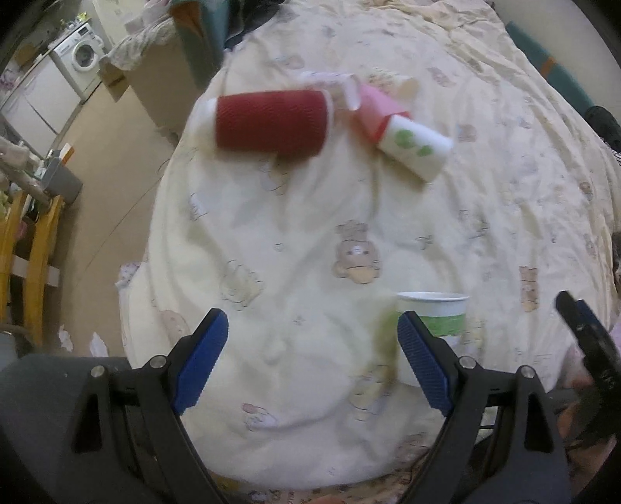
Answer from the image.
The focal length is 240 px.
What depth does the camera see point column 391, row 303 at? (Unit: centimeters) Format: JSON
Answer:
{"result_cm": 23.6}
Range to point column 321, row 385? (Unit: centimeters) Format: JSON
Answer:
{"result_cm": 18.6}
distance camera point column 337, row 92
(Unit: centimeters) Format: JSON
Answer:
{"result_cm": 25.0}
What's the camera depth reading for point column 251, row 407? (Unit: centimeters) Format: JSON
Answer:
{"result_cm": 16.3}
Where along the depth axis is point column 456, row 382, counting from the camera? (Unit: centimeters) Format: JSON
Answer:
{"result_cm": 6.1}
